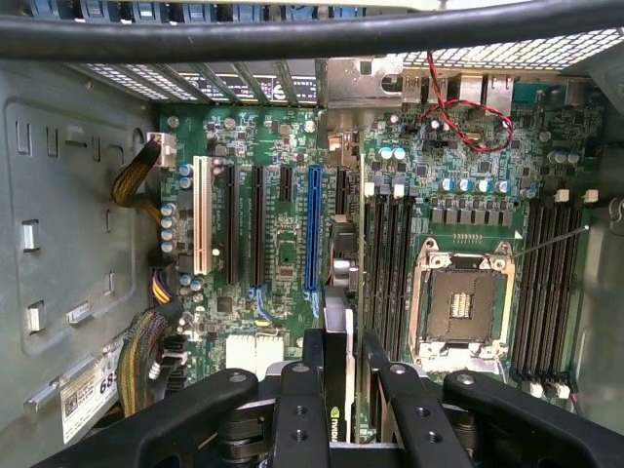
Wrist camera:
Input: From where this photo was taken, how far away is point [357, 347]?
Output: Point [357, 347] sits about 14.5 centimetres away.
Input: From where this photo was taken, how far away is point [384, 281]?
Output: Point [384, 281] sits about 29.0 centimetres away.
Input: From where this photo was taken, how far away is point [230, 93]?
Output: Point [230, 93] sits about 24.7 centimetres away.
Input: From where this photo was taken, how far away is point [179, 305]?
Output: Point [179, 305] sits about 24.3 centimetres away.
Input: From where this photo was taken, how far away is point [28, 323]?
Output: Point [28, 323] sits about 17.2 centimetres away.
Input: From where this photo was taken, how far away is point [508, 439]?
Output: Point [508, 439] sits about 9.1 centimetres away.
